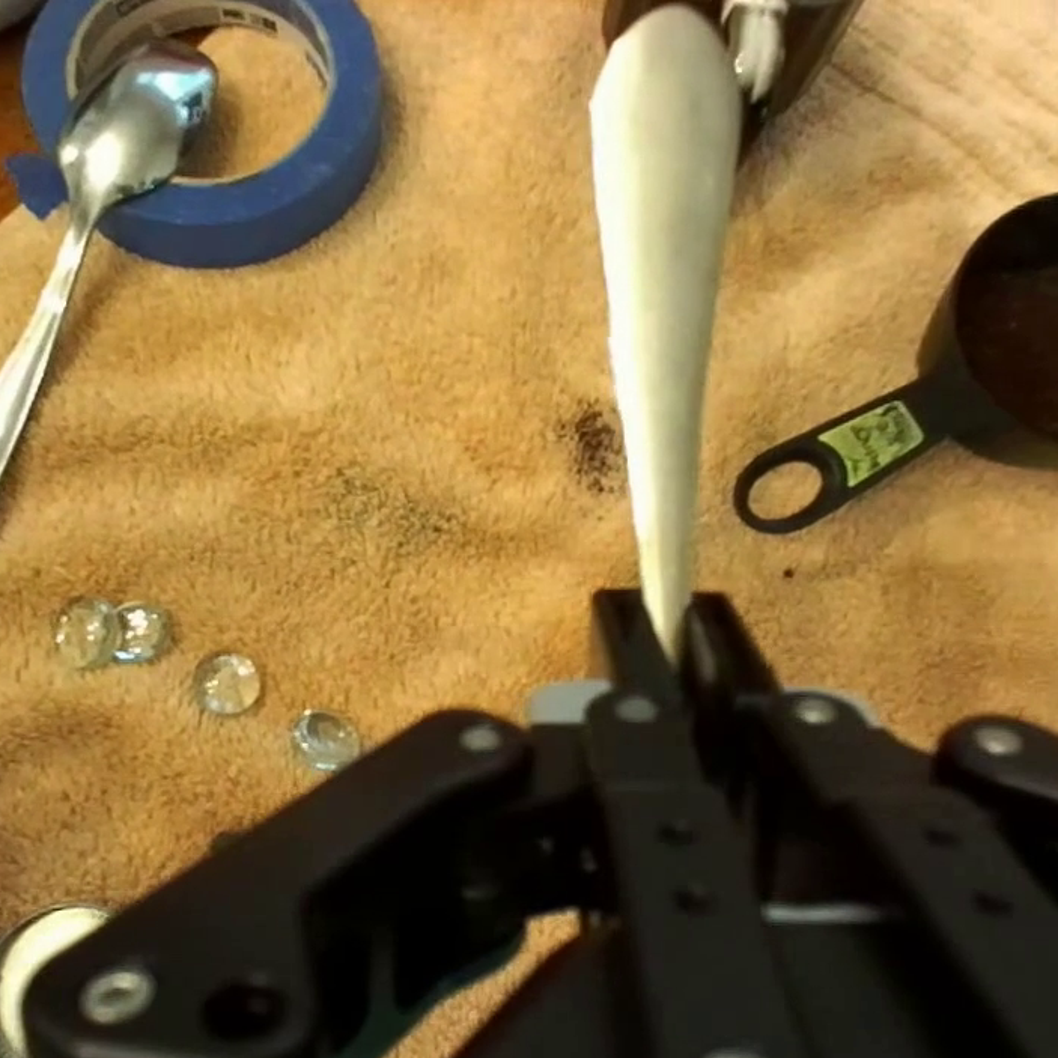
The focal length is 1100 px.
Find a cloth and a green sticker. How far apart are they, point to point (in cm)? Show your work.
Cloth: pixel (316, 468), depth ≈ 32.9 cm
Green sticker: pixel (872, 438), depth ≈ 31.2 cm
Gap in the image plane ≈ 15.9 cm
Depth gap = 32.9 − 31.2 = 1.7 cm
Straight-line distance = √(gap in the image plane² + depth gap²) = √(15.9² + 1.7²) = 16.0 cm
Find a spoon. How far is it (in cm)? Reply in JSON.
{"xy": [136, 118], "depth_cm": 32.9}
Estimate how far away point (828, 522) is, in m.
0.34
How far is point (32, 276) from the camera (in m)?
0.34
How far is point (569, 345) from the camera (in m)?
0.35
